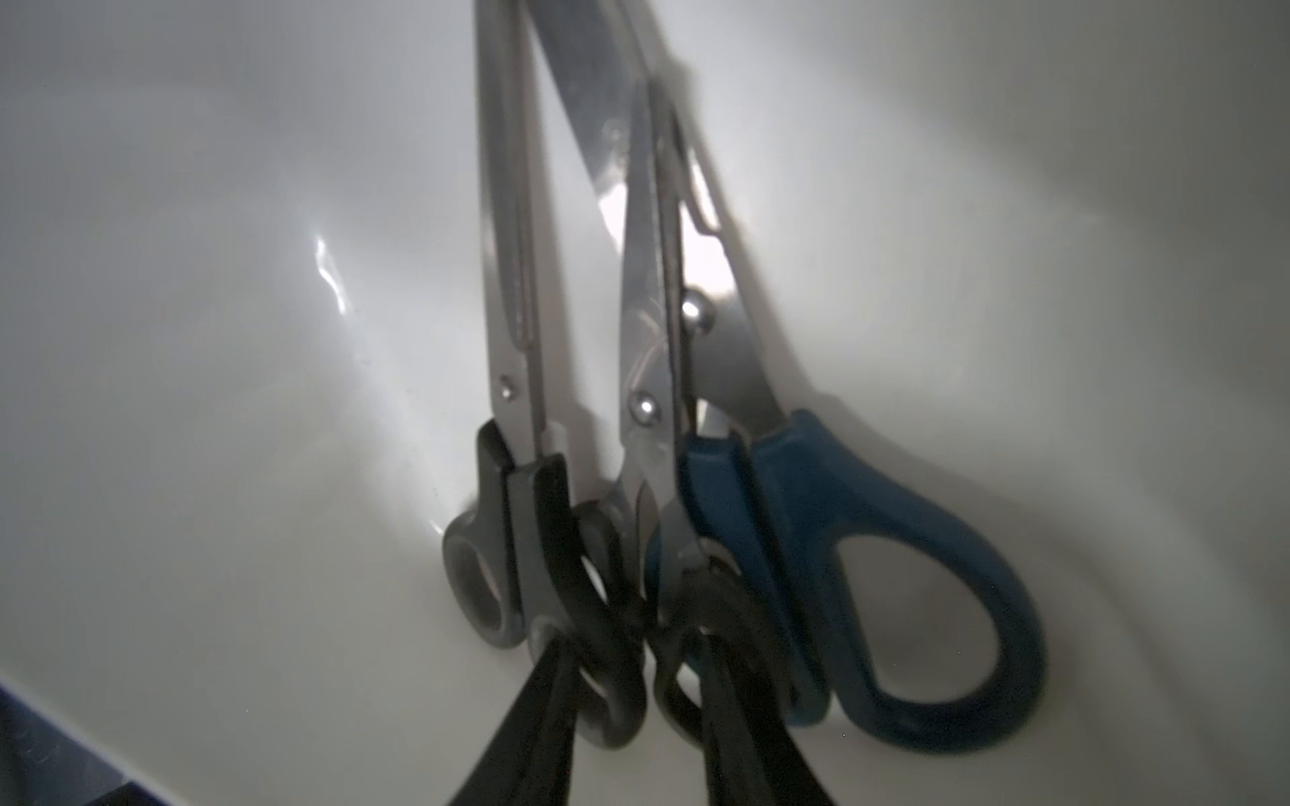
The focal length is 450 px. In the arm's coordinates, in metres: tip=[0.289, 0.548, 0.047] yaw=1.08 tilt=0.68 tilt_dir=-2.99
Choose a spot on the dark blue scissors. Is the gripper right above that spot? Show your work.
Dark blue scissors: pixel (768, 488)
Where the gripper would land: (641, 661)
Offset right in the image ≈ 0.027 m
Offset up in the image ≈ 0.036 m
Image right, in the arm's axes = (cos(yaw), sin(yaw)) = (cos(1.08), sin(1.08)) = (0.471, 0.882)
Image up, in the arm's axes = (-sin(yaw), cos(yaw)) = (-0.882, 0.471)
Move = offset right × image right + offset up × image up = 0.027 × (0.471, 0.882) + 0.036 × (-0.882, 0.471) = (-0.019, 0.041) m
Target = tip + move = (0.289, 0.548) + (-0.019, 0.041) = (0.270, 0.589) m
Distance to move = √((-0.019)² + 0.041²) = 0.045 m
Lined up (within 0.02 m)? 0.045 ≥ 0.02, so no
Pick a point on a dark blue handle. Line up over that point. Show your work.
Dark blue handle: pixel (830, 499)
Where the gripper would land: (641, 661)
Offset right in the image ≈ 0.037 m
Offset up in the image ≈ 0.035 m
Image right, in the arm's axes = (cos(yaw), sin(yaw)) = (cos(1.08), sin(1.08)) = (0.471, 0.882)
Image up, in the arm's axes = (-sin(yaw), cos(yaw)) = (-0.882, 0.471)
Move = offset right × image right + offset up × image up = 0.037 × (0.471, 0.882) + 0.035 × (-0.882, 0.471) = (-0.013, 0.049) m
Target = tip + move = (0.289, 0.548) + (-0.013, 0.049) = (0.276, 0.597) m
Distance to move = √((-0.013)² + 0.049²) = 0.051 m
Lined up to begin with (within 0.02 m)? 0.051 ≥ 0.02, so no
